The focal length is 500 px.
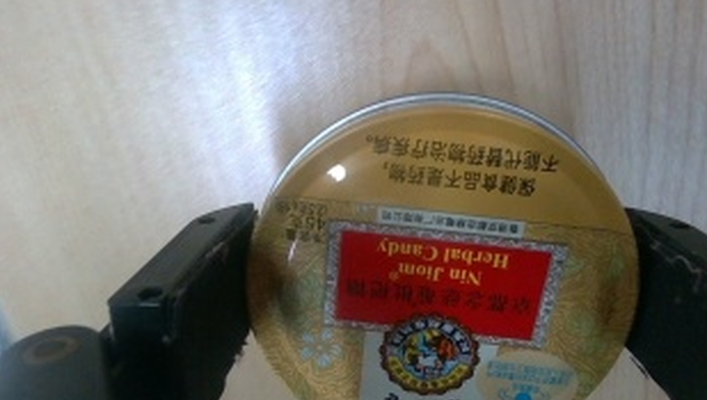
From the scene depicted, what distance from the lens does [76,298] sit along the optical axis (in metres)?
0.140

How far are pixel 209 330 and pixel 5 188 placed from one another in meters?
0.088

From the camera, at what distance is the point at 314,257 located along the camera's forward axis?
0.082m

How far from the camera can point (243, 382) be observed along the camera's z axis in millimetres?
144

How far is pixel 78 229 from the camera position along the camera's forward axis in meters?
0.132

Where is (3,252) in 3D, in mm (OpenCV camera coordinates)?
(-93, 14, 138)

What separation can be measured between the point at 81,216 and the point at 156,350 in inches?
3.10

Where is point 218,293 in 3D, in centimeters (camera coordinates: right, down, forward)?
(-2.1, 1.5, 7.9)

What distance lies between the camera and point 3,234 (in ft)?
0.444

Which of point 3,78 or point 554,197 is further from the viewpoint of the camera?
point 3,78

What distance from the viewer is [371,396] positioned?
0.087 meters

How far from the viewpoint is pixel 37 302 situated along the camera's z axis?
14.3 cm

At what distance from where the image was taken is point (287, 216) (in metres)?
0.081

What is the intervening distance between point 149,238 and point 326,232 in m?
0.069

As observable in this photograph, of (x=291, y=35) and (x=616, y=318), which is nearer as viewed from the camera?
(x=616, y=318)

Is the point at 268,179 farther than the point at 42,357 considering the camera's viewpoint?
Yes

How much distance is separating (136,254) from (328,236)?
0.075 metres
